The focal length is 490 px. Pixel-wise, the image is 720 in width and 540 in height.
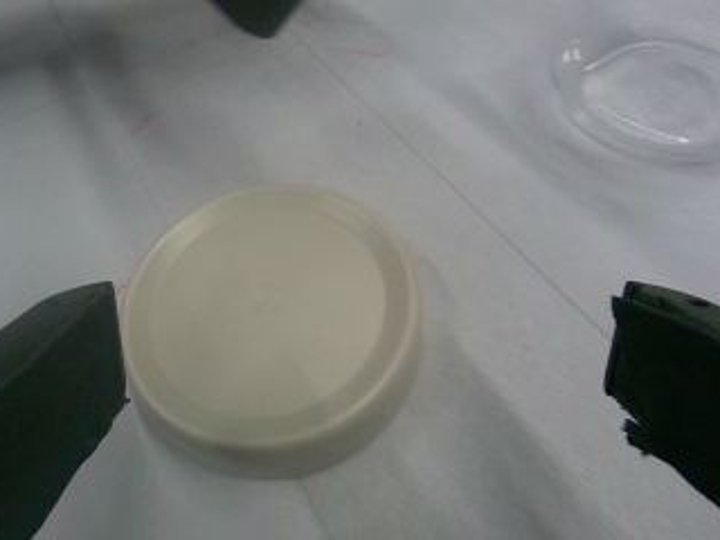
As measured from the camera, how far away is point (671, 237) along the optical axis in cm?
16.0

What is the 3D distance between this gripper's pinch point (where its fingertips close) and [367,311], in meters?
0.01

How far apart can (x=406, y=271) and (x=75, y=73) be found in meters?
0.19

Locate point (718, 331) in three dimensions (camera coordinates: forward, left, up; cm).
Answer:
(7.2, -5.0, -0.9)

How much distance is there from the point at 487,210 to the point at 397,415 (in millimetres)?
76

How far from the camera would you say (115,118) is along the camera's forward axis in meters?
0.20

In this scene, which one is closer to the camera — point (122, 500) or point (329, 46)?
point (122, 500)

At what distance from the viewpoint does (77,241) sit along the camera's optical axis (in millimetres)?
165

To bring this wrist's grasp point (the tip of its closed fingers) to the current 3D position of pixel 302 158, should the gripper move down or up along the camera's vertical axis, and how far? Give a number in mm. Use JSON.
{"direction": "up", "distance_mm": 49}

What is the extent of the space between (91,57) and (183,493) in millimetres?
208

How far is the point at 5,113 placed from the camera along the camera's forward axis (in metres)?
0.20

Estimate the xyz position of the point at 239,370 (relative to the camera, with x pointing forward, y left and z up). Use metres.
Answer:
(0.120, 0.030, -0.025)

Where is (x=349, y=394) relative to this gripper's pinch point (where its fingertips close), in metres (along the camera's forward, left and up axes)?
(0.002, 0.002, -0.023)

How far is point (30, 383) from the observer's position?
5.9 cm

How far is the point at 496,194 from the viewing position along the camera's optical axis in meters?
0.17

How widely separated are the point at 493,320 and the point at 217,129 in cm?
13.0

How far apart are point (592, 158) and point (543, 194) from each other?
26 mm

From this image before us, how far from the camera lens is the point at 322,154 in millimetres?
186

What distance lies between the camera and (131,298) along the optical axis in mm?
131

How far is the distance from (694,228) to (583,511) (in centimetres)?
9.7

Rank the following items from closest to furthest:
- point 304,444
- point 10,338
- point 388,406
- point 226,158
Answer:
point 10,338, point 304,444, point 388,406, point 226,158

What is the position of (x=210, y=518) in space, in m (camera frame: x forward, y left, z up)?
(0.118, 0.037, -0.062)

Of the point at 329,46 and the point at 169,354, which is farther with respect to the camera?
the point at 329,46

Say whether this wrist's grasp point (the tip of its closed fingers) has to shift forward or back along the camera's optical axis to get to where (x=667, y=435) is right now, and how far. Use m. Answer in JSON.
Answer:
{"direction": "back", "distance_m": 0.034}

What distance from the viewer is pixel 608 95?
19.6 cm

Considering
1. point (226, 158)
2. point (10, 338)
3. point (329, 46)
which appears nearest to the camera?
point (10, 338)

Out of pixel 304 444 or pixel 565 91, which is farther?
pixel 565 91
